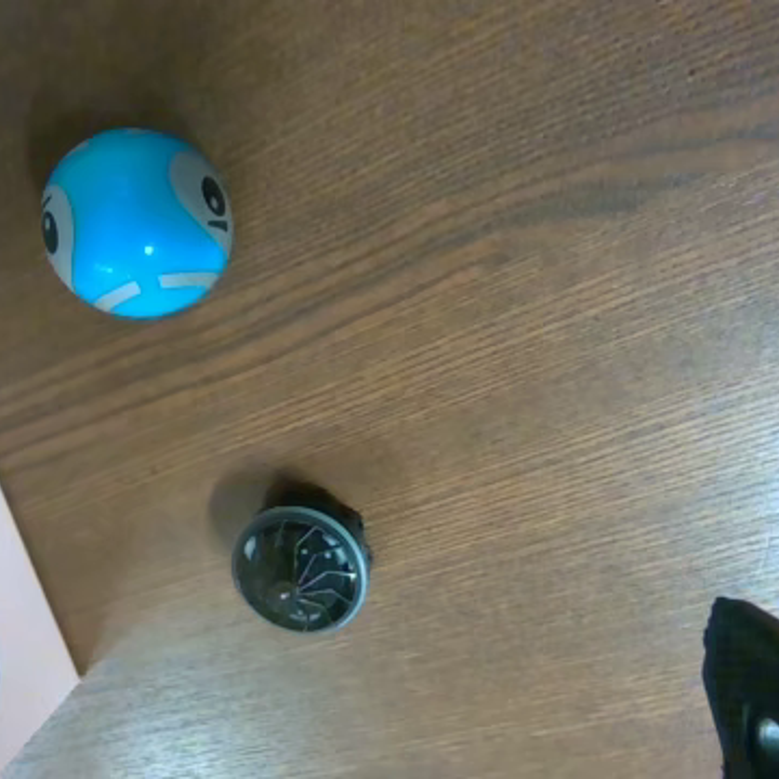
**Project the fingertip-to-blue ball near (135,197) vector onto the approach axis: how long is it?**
138 millimeters

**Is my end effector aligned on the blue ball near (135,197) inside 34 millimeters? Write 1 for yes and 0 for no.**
0

